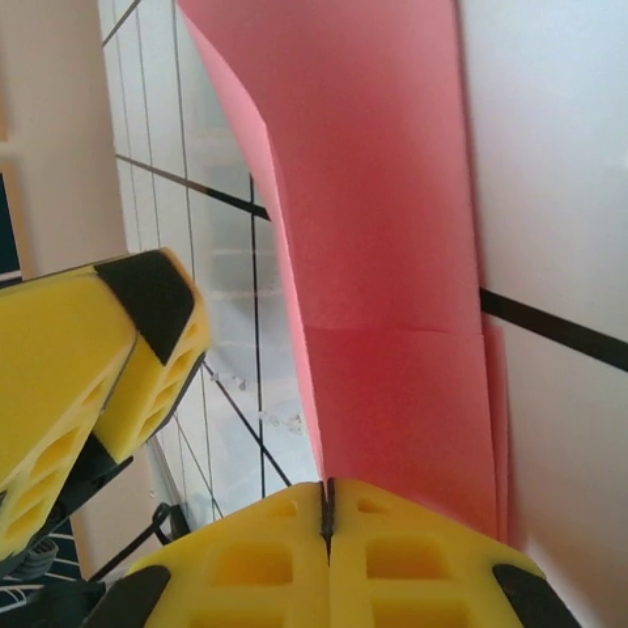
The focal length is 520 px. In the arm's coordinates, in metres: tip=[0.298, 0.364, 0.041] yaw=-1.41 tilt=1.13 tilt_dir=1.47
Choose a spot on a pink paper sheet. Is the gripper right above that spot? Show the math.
Pink paper sheet: pixel (339, 90)
Spot straight below the gripper: (387, 492)
Gap right in the image ≈ -0.010 m
Gap up in the image ≈ 0.074 m
Image right, in the arm's axes = (cos(yaw), sin(yaw)) = (cos(-1.41), sin(-1.41)) = (0.160, -0.987)
Image up, in the arm's axes = (-sin(yaw), cos(yaw)) = (0.987, 0.160)
Move = gap right × image right + gap up × image up = -0.010 × (0.160, -0.987) + 0.074 × (0.987, 0.160) = (0.071, 0.022) m
Goal = tip + move = (0.298, 0.364) + (0.071, 0.022) = (0.369, 0.386) m
Length of the move = √(0.071² + 0.022²) = 0.074 m
Lined up (within 0.02 m)? 0.074 ≥ 0.02, so no
